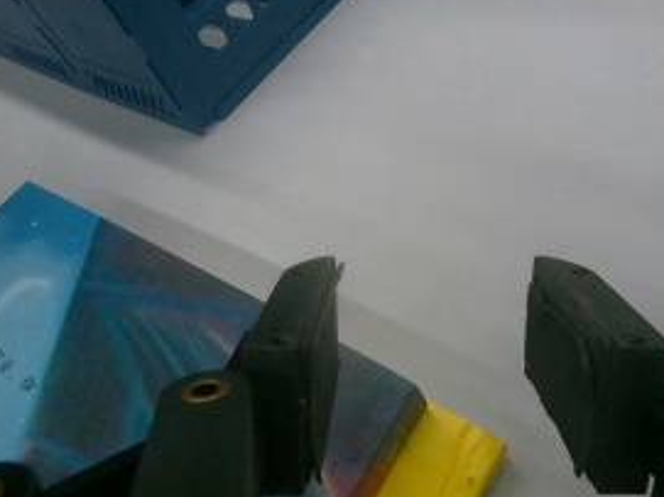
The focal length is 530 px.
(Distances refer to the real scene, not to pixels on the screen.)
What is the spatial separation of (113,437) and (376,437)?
2.47 inches

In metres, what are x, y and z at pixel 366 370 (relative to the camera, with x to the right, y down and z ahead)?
(0.008, 0.028, 0.121)

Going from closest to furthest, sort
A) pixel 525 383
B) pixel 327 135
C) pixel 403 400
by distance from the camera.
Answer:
pixel 403 400
pixel 525 383
pixel 327 135

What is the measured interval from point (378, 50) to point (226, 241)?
112 millimetres

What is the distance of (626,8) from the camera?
8.25 inches

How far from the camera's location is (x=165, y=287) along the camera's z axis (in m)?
0.152

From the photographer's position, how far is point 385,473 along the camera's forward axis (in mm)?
120

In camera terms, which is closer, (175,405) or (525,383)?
(175,405)

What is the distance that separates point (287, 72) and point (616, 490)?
8.80 inches

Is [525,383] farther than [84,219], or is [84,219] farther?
[84,219]

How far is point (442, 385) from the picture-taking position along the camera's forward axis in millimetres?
148

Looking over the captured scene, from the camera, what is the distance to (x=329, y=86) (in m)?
0.237

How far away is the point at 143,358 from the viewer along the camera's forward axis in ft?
0.463

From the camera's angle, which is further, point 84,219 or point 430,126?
point 430,126

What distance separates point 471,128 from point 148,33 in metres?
0.125

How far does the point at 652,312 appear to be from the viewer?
0.459 ft

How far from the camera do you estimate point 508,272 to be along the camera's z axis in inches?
6.33

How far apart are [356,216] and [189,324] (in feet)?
0.243

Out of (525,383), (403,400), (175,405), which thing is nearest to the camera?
(175,405)

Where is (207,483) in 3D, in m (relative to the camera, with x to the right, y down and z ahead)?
(-0.012, 0.023, 0.053)

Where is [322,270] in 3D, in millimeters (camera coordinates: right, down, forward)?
(-1, 4, 95)

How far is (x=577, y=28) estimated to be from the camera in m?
0.212

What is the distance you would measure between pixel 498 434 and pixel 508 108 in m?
0.123
